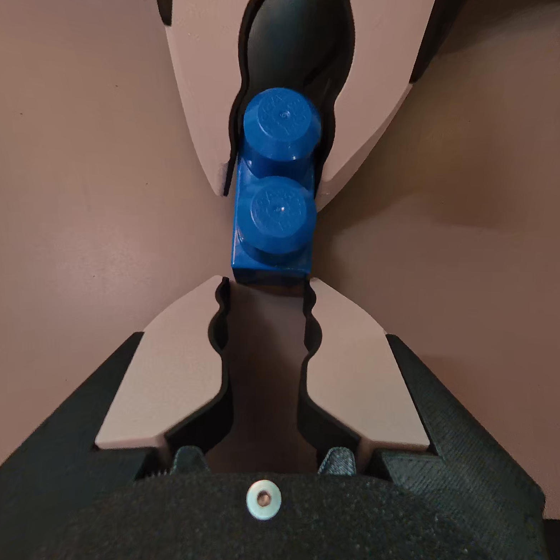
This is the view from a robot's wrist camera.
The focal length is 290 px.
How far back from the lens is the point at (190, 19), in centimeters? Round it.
9 cm
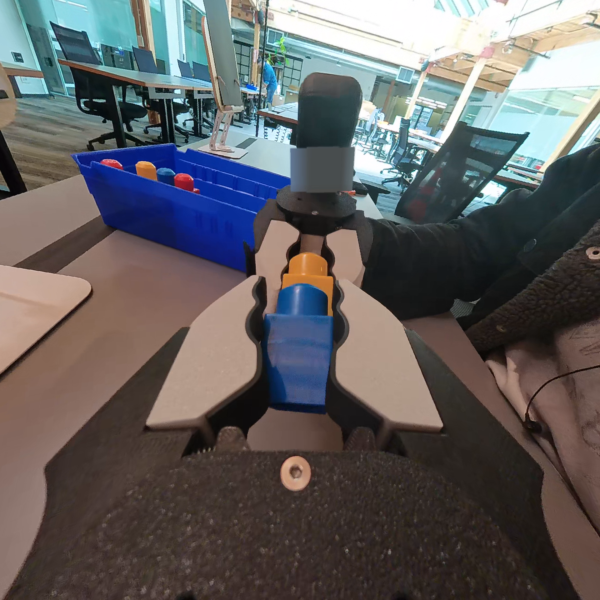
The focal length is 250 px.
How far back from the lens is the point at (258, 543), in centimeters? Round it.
4 cm
